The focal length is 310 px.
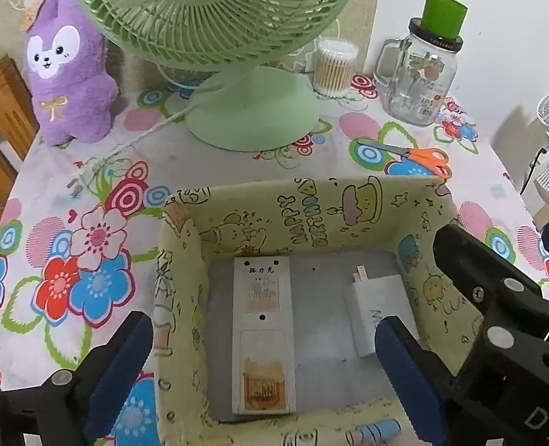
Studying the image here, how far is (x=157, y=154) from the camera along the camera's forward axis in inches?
13.56

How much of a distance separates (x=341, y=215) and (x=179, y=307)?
12.9 centimetres

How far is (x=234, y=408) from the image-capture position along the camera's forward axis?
180 millimetres

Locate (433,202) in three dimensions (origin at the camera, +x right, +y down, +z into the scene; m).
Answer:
(0.120, -0.016, 0.208)

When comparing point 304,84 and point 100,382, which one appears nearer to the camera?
point 100,382

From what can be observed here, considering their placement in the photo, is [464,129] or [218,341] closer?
[218,341]

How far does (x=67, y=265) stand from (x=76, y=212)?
6.9 cm

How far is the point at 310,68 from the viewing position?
1.388 ft

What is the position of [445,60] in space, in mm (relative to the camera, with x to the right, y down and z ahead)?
(215, -202, 298)

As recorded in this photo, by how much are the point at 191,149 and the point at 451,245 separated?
0.314 metres

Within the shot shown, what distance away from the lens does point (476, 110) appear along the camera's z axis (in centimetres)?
56.5

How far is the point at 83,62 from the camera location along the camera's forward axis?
0.927 ft

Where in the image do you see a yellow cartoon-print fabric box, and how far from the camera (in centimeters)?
(308, 212), 21.4 centimeters

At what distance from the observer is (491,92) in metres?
0.519

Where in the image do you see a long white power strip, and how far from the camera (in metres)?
(263, 336), 0.208 metres

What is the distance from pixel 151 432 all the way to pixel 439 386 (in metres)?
0.224

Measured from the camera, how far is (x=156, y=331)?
139mm

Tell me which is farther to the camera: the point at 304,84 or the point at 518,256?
the point at 304,84

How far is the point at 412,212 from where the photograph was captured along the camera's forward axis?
0.750ft
